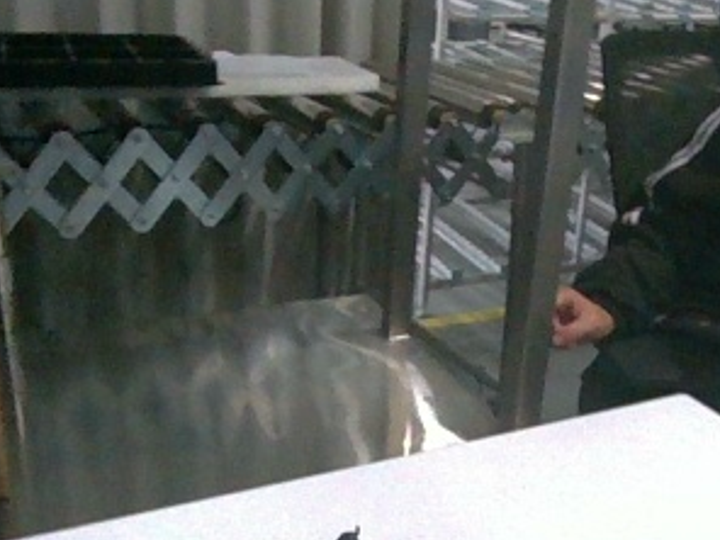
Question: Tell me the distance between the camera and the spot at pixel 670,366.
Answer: About 1.23 meters

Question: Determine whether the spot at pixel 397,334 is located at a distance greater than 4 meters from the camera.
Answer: No

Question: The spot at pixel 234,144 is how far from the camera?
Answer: About 1.64 meters

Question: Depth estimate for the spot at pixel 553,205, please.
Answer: About 1.11 meters

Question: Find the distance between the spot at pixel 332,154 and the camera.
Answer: About 1.72 meters

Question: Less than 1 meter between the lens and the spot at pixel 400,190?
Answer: No

